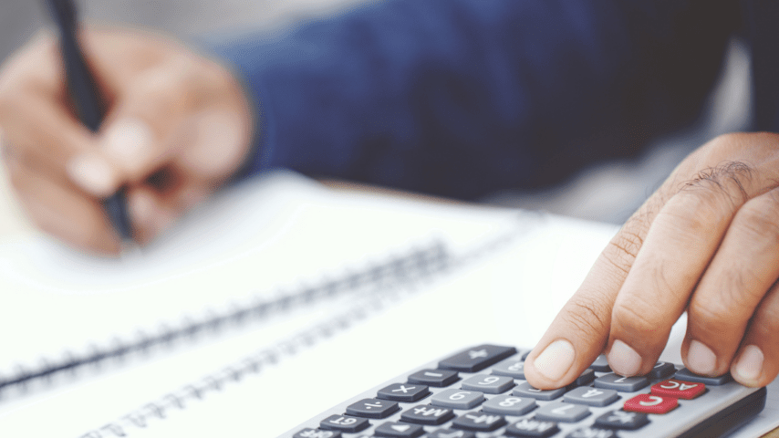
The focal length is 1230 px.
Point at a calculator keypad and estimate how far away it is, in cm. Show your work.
Location: (501, 416)
Edge pixels: (296, 435), (713, 386)
Apparent size = √((713 − 296)² + (435 − 386)²) = 420 px
Physical size ≈ 10.6 cm
Distance from the camera = focal length × physical size ÷ apparent size = 1230 × 10.6 ÷ 420 = 31.0 cm
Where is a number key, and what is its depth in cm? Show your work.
Location: (509, 405)
Edge pixels: (481, 406), (538, 405)
Apparent size = √((538 − 481)² + (406 − 405)²) = 57 px
Physical size ≈ 1.4 cm
Distance from the camera = focal length × physical size ÷ apparent size = 1230 × 1.4 ÷ 57 = 30.2 cm
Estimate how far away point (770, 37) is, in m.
0.41
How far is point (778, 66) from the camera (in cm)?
41.8
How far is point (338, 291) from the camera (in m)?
0.48
